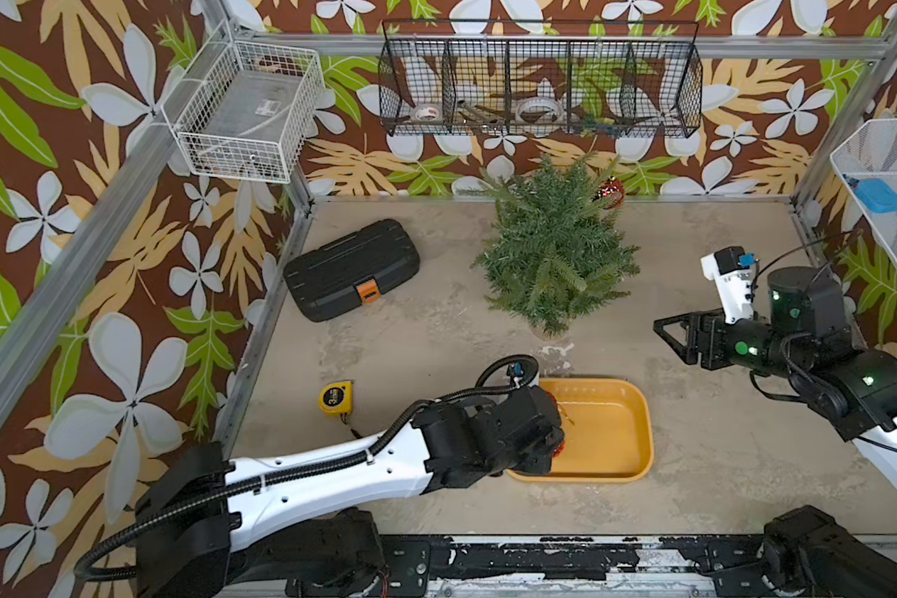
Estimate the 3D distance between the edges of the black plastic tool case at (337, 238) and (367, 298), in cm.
15.0
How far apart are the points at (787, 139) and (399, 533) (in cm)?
107.9
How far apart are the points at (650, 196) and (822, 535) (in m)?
0.803
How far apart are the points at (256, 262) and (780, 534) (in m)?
1.027
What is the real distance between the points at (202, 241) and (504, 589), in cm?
73.5
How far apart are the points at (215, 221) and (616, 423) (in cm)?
78.5
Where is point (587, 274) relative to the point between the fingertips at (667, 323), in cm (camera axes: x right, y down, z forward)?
-10.0, -6.4, 9.7
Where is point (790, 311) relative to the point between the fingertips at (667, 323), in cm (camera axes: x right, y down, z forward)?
7.8, -3.7, -18.0
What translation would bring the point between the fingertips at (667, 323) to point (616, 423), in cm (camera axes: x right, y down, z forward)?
-4.2, 19.4, 16.7
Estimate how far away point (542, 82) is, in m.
1.009
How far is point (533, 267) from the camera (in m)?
0.770
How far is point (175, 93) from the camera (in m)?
0.804
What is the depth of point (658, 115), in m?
1.106
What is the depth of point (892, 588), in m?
0.534
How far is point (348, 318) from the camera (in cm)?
102.6
